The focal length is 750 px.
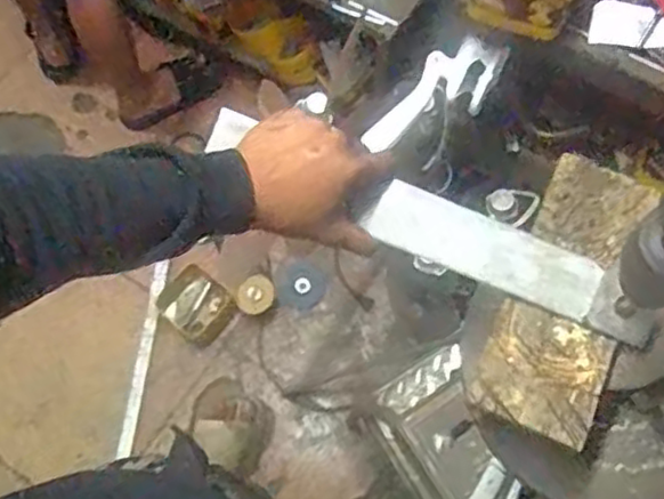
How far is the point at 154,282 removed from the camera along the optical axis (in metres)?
1.58

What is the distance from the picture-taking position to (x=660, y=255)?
46.4 centimetres

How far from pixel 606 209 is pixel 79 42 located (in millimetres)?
1500

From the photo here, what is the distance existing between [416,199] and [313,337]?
3.326 feet

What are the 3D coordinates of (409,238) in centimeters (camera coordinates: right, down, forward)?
(6.0, -0.9, 58.1)

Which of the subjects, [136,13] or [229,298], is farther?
[136,13]

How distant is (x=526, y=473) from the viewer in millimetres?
611

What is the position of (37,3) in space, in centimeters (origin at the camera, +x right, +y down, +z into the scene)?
(-67.1, -56.2, 174.8)

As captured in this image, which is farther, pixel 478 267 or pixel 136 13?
pixel 136 13

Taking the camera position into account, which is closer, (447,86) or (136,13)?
(447,86)

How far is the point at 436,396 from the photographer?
1014 millimetres

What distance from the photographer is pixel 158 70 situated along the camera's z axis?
1.82 meters

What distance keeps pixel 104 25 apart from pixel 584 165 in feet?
4.69

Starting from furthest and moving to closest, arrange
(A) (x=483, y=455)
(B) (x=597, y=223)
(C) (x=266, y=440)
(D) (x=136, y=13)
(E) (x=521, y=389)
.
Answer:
1. (D) (x=136, y=13)
2. (C) (x=266, y=440)
3. (A) (x=483, y=455)
4. (B) (x=597, y=223)
5. (E) (x=521, y=389)

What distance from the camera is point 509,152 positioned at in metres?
1.20

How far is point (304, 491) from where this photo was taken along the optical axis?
1.47 metres

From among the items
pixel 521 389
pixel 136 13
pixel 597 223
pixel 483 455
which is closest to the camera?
pixel 521 389

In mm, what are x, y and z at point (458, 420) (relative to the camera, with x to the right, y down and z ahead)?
(166, 222, 998)

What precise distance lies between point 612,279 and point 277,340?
3.484 feet

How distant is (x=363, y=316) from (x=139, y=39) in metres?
0.83

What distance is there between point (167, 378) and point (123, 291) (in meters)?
0.20

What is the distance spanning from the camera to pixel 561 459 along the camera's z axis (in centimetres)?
61.0

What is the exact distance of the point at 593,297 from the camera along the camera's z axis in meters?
0.57
